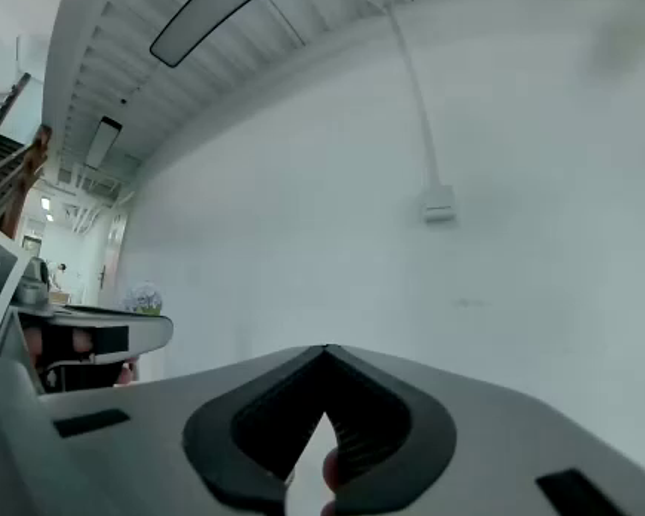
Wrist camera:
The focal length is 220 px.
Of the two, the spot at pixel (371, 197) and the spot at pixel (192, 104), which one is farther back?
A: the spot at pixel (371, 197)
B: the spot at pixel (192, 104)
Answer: B
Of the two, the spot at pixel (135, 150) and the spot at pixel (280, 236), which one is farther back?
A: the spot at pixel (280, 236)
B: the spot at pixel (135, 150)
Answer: B
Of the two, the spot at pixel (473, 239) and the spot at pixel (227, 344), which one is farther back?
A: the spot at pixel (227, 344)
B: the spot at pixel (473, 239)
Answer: A
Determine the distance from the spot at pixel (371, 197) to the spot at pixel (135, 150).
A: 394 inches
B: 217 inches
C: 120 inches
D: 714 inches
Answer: C
